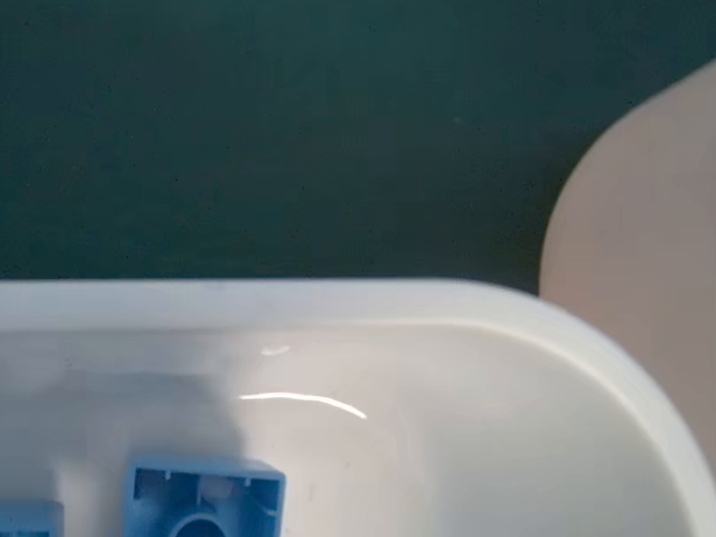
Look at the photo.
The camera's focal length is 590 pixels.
pixel column 86, row 165 distance from lens = 12.8 cm
pixel column 247, row 255 distance from lens = 14.0 cm
pixel column 435, row 498 distance from lens = 14.2 cm
pixel column 57, row 297 distance from lens = 7.2 cm
pixel column 3, row 386 distance from lens = 11.0 cm
pixel column 234, row 92 distance from lens = 14.3 cm
distance between pixel column 57, row 297 and pixel column 247, row 255 = 6.9 cm
